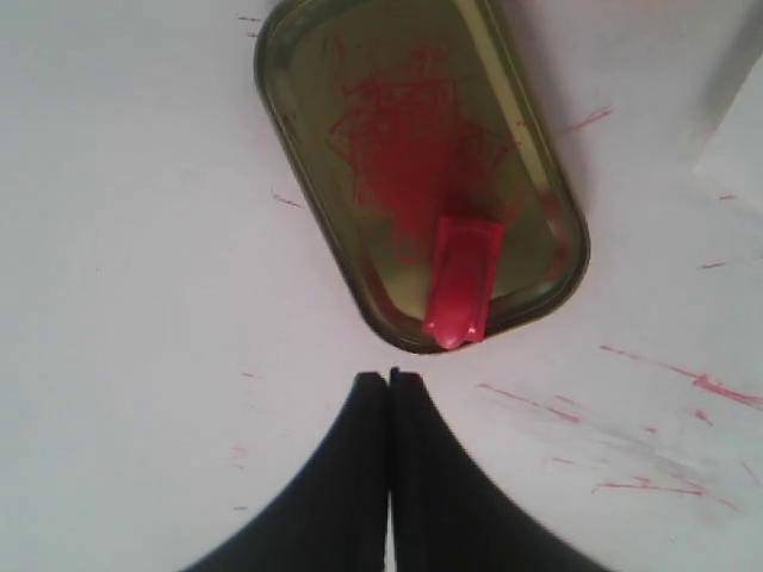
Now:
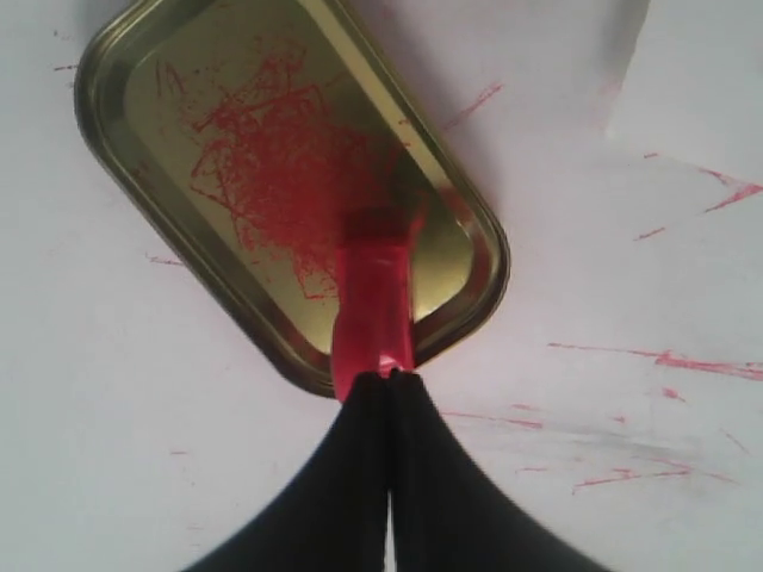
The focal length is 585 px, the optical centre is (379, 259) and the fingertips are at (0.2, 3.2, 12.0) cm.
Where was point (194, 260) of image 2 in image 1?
[315, 203]
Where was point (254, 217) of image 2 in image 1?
[372, 179]
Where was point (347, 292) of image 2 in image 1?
[442, 255]
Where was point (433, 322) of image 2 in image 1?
[505, 303]
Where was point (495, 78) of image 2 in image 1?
[606, 103]
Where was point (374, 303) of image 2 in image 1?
[466, 268]
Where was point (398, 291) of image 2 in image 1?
[486, 267]
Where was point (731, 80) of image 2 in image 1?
out of view
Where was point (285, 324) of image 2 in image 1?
[374, 279]
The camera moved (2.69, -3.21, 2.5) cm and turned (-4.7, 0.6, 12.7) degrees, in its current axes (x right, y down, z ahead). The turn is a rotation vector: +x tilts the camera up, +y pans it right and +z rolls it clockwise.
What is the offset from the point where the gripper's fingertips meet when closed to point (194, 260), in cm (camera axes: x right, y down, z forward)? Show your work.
In image 1: (315, 203)
Lens distortion: small
Without the rotation = (315, 203) rotated by (4.7, -0.6, -12.7) degrees = (292, 171)
Parallax in x = 292 - 194 = 98 px
Pixels from centre = 292 - 379 = -87 px
Depth = (focal length × move right - pixels from centre × move ahead) / parallax = (585 × 2.69 - (-87) × 2.5) / 98 = (1573.65 - (-217.5)) / 98 = 1791.15 / 98 = 18.3 cm
Right of the camera = (x - centre x) × depth / focal length = (194 - 379) × 18.3 / 585 = -5.8 cm
Down from the camera = (y - centre y) × depth / focal length = (260 - 259) × 18.3 / 585 = 0.0 cm
From the fingertips = (right, down, depth) - fingertips = (-5.8, 0.0, 18.3) - (0.2, 3.2, 12.0) = (-6.0, -3.2, 6.3) cm
Is that point where the fingertips would close? no
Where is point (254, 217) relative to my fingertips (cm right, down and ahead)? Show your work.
In image 1: (372, 179)
Lens distortion: small
Without the rotation = (372, 179) rotated by (4.7, -0.6, -12.7) degrees = (343, 134)
Parallax in x = 343 - 254 = 89 px
Pixels from centre = 343 - 379 = -36 px
Depth = (focal length × move right - pixels from centre × move ahead) / parallax = (585 × 2.69 - (-36) × 2.5) / 89 = (1573.65 - (-90)) / 89 = 1663.65 / 89 = 18.7 cm
Right of the camera = (x - centre x) × depth / focal length = (254 - 379) × 18.7 / 585 = -4.0 cm
Down from the camera = (y - centre y) × depth / focal length = (217 - 259) × 18.7 / 585 = -1.3 cm
From the fingertips = (right, down, depth) - fingertips = (-4.0, -1.3, 18.7) - (0.2, 3.2, 12.0) = (-4.2, -4.5, 6.7) cm
Is that point where the fingertips would close? no
